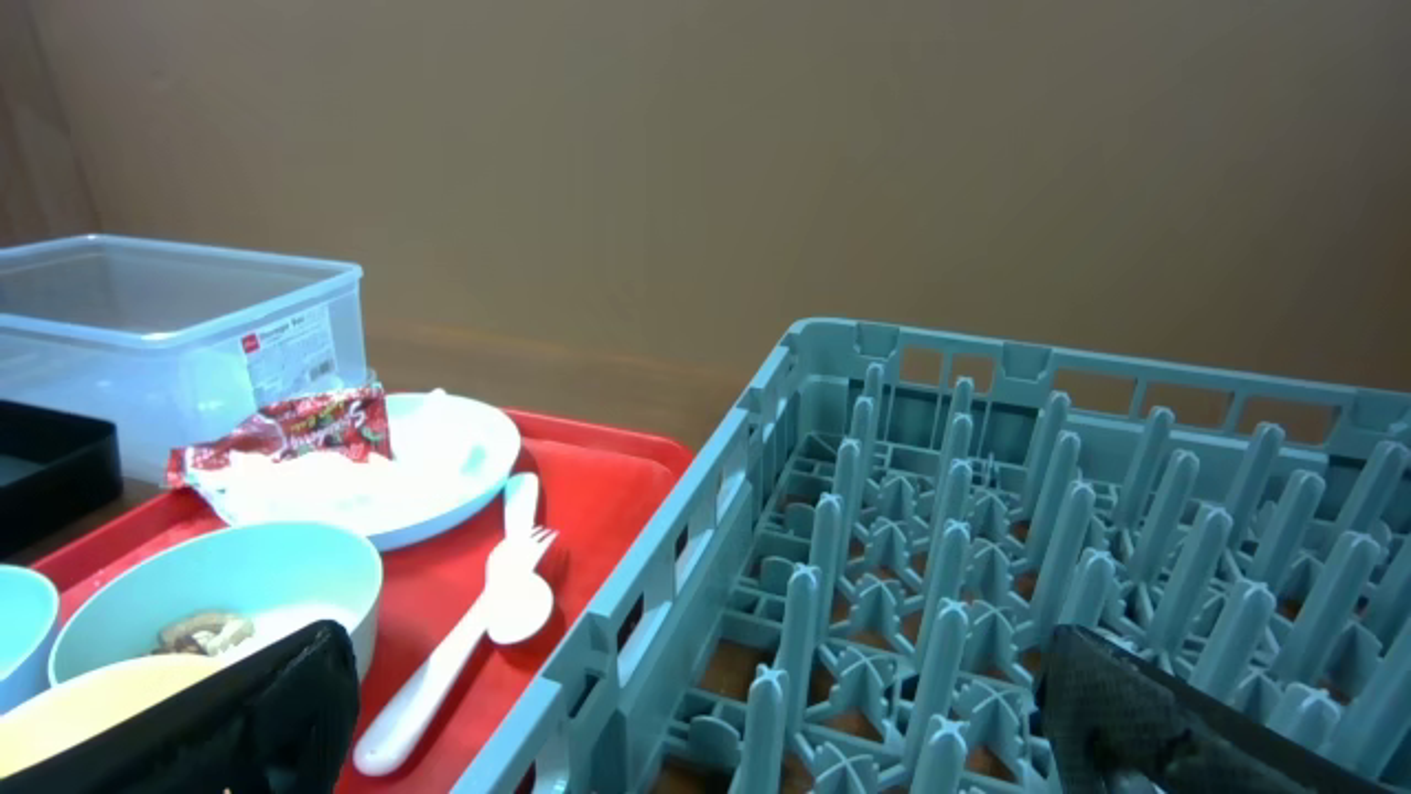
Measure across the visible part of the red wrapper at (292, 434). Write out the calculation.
Physical size ≈ 13.1 cm
Opposite edges: (173, 452), (387, 420)
Apparent size = √((387 - 173)² + (452 - 420)²) = 216 px
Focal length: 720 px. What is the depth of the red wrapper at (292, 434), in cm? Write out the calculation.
Depth = focal length × physical size / apparent size = 720 × 13.1 / 216 = 43.7 cm
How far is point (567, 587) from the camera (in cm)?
38.2
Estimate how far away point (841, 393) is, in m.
0.503
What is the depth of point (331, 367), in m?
0.552
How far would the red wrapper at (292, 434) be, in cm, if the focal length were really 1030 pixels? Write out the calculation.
Depth = focal length × physical size / apparent size = 1030 × 13.1 / 216 = 62.5 cm
